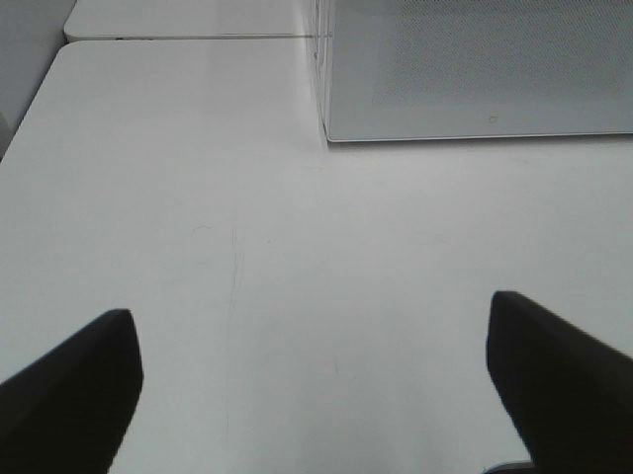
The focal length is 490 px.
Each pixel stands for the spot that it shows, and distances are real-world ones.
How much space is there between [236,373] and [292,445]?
0.066 m

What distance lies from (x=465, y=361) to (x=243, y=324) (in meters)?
0.175

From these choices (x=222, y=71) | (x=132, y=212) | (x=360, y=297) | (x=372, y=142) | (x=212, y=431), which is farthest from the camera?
(x=222, y=71)

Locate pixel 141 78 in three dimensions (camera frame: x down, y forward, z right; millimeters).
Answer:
(-175, 626, -220)

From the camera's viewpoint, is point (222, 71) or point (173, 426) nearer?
point (173, 426)

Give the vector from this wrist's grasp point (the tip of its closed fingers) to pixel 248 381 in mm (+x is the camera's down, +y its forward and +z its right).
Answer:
(91, 242, -49)

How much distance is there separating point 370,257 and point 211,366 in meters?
0.166

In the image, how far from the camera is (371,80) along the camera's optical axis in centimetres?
46.1

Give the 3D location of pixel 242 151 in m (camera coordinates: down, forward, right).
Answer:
(-0.070, 0.535, -0.079)

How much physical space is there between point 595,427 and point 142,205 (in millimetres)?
455

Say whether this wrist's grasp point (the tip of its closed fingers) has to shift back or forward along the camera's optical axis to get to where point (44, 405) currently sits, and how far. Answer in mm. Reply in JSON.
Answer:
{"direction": "back", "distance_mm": 39}

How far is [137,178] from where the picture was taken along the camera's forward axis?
1.658 ft

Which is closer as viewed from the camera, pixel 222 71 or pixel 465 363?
pixel 465 363

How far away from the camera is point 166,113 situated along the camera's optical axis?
578 mm

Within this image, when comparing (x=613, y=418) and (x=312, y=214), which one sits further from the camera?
(x=312, y=214)

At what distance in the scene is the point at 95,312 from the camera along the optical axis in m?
0.399

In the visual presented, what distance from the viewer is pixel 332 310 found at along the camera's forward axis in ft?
1.325

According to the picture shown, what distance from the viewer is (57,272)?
42.6cm

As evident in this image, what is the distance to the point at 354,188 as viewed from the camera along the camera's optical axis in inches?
19.70

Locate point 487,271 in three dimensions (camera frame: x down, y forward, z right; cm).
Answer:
(4.9, 43.3, 15.2)

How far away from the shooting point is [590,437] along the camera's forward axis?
0.270ft

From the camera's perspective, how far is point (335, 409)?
13.78 inches

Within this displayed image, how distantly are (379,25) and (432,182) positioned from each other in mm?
168

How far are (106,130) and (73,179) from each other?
3.11 inches

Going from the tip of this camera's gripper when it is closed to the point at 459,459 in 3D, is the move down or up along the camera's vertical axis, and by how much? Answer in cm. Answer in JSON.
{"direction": "down", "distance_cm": 13.2}

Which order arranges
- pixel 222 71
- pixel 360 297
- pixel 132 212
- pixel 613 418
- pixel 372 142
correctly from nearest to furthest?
pixel 613 418, pixel 360 297, pixel 132 212, pixel 372 142, pixel 222 71

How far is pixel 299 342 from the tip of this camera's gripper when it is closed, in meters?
0.272
